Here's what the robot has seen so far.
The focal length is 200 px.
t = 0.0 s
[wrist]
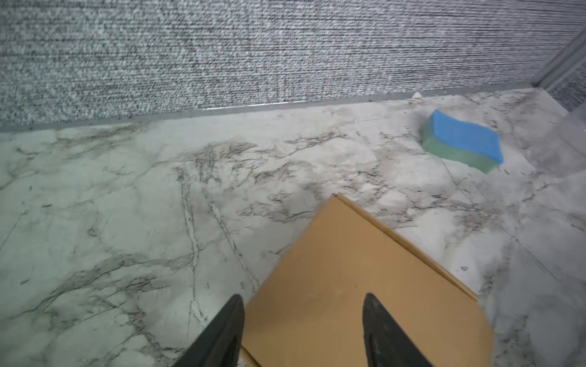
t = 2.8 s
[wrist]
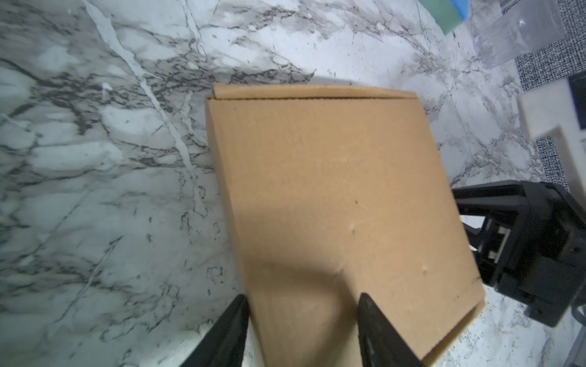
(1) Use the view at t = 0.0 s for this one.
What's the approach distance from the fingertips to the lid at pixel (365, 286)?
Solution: 6.1cm
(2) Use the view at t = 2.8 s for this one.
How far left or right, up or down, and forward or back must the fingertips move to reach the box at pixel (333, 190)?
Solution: 1.9cm right, 3.7cm up, 3.7cm forward
